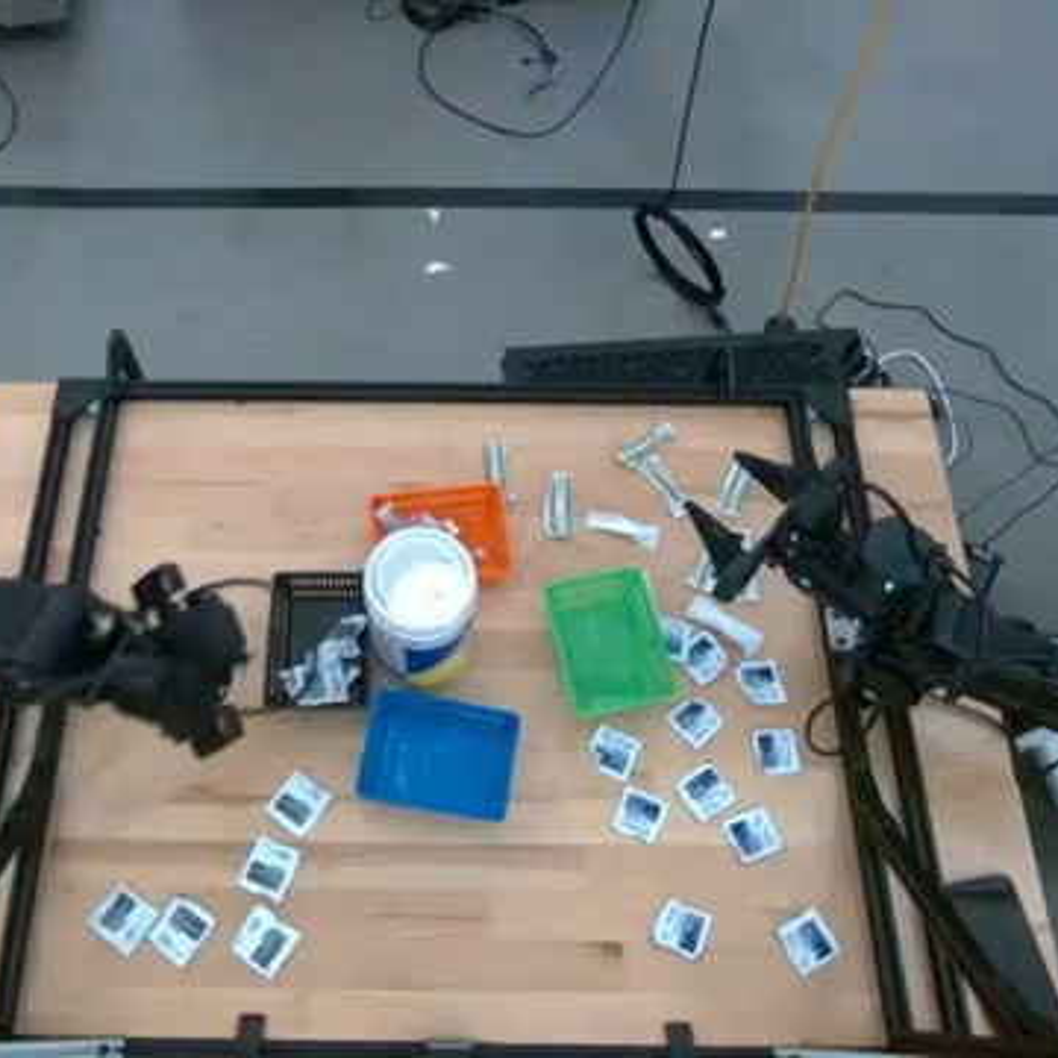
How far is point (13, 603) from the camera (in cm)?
71.2
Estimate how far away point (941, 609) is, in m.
0.861
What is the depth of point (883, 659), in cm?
91.3
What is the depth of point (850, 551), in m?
0.892
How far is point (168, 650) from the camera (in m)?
0.824
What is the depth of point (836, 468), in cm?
92.8
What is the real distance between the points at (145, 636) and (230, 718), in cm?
10.6
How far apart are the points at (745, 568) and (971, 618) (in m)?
0.206
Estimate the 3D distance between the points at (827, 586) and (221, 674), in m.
0.578
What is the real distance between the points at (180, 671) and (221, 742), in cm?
12.8
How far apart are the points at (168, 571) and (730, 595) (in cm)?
53.3
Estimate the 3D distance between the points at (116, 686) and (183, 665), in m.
0.057
